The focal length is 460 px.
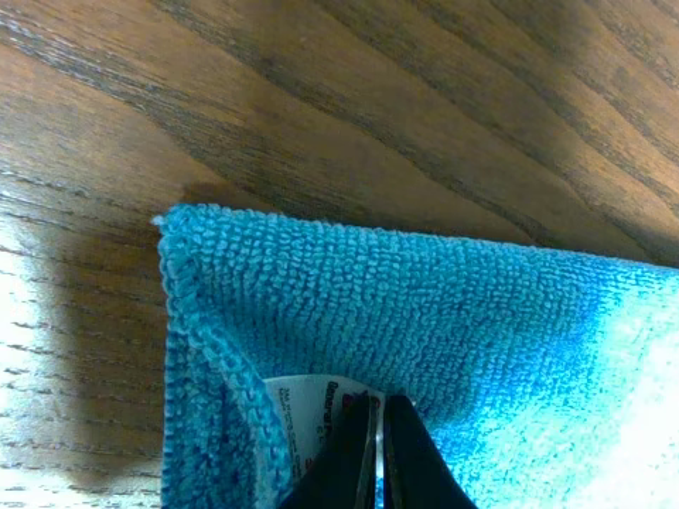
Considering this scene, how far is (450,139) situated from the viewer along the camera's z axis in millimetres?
94

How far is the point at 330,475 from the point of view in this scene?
2.45 inches

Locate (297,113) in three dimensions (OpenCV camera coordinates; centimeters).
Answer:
(-0.7, -2.5, 8.3)

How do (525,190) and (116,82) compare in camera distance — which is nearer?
(116,82)

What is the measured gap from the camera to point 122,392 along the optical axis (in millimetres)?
86

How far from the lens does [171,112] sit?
77 mm

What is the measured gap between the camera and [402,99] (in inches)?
3.49

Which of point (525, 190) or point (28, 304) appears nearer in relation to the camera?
point (28, 304)

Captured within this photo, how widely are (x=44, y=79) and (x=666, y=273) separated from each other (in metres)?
0.138

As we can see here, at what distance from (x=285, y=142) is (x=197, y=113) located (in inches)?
0.60

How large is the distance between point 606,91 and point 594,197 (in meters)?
0.025

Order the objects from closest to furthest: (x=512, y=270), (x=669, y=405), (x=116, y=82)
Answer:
(x=116, y=82) → (x=512, y=270) → (x=669, y=405)

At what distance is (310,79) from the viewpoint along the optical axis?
82 millimetres

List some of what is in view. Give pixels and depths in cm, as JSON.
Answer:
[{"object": "cloth", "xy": [514, 369], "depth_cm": 10.3}]

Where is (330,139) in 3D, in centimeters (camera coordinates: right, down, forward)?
(-0.2, -2.1, 8.6)

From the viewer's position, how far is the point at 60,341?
80 mm

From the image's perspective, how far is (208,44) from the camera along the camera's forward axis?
7.6cm

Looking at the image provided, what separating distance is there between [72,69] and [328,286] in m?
0.052
